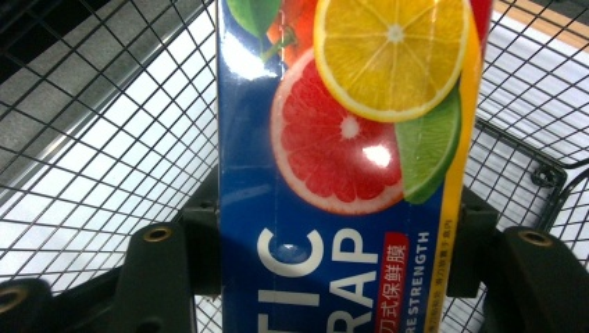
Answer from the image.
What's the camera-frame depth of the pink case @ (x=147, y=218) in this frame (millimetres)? There isn't a pink case in this view.
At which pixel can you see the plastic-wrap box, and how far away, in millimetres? (x=347, y=172), 56 mm
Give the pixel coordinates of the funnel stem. No funnel stem in view, so I can't say.
